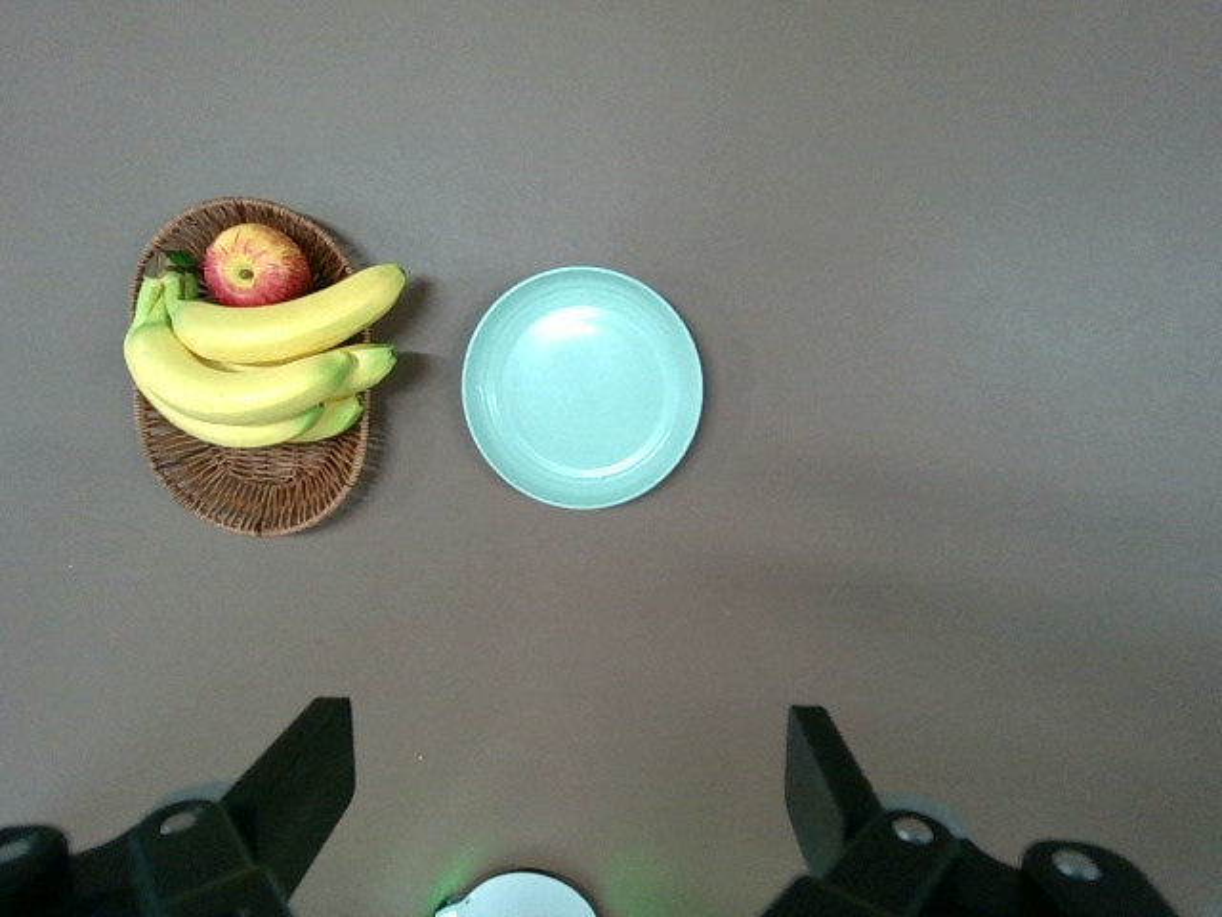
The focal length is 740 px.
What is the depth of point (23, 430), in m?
0.670
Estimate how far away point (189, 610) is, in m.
0.693
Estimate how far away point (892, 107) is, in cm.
57.8
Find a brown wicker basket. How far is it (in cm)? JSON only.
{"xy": [258, 486], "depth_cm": 65.6}
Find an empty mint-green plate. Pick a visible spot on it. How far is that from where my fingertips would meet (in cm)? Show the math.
Where the fingertips would meet: at (570, 746), depth: about 16.4 cm
Empty mint-green plate: at (583, 388), depth: about 62.9 cm
Forward = object depth - fingertip depth = 62.9 - 16.4 = 46.5 cm
Right of the fingertips: about -1.8 cm
Down from the fingertips: about -12.8 cm
Straight-line distance = sqrt(forward^2 + right^2 + down^2) = sqrt(46.5^2 + (-1.8)^2 + (-12.8)^2) = 48.3 cm
